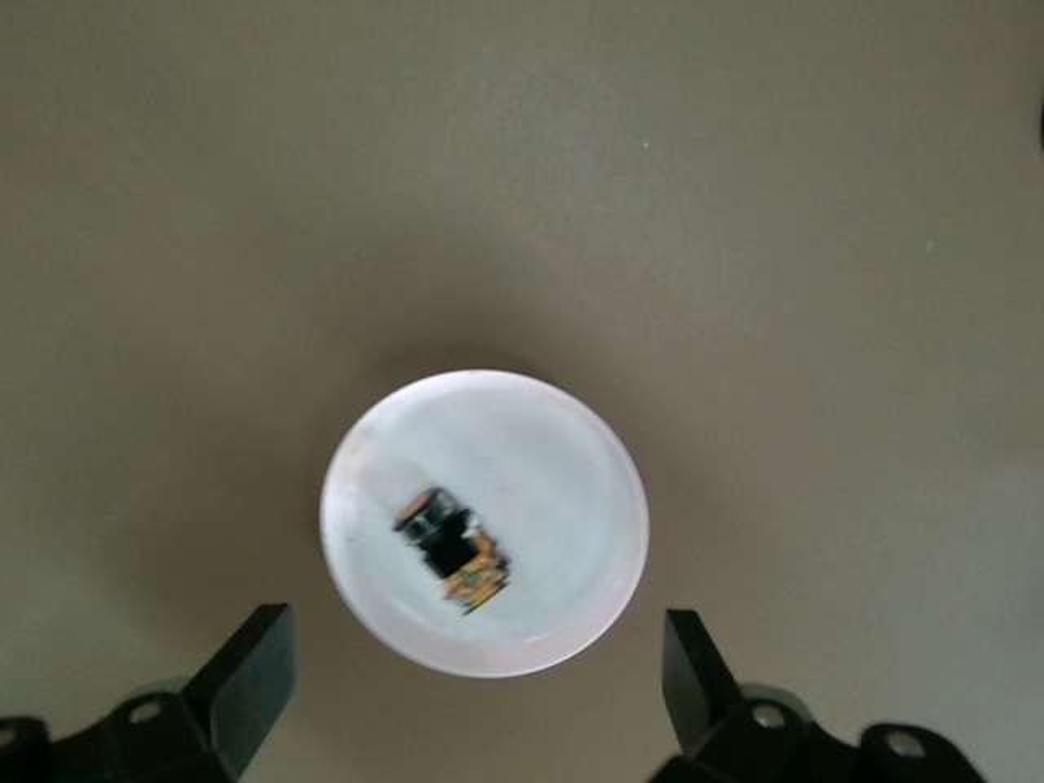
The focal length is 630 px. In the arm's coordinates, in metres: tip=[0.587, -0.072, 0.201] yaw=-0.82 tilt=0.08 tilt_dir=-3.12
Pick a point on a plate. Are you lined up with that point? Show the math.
Plate: pixel (548, 480)
Spot straight below the gripper: (522, 437)
Offset right in the image ≈ 0.015 m
Offset up in the image ≈ -0.025 m
Image right, in the arm's axes = (cos(yaw), sin(yaw)) = (cos(-0.82), sin(-0.82)) = (0.682, -0.731)
Image up, in the arm's axes = (-sin(yaw), cos(yaw)) = (0.731, 0.682)
Move = offset right * image right + offset up * image up = 0.015 * (0.682, -0.731) + (-0.025) * (0.731, 0.682) = (-0.008, -0.028) m
Target = tip + move = (0.587, -0.072) + (-0.008, -0.028) = (0.579, -0.100) m
Length of the move = sqrt((-0.008)^2 + (-0.028)^2) = 0.029 m
Lined up (within 0.02 m)? 0.029 >= 0.02, so no
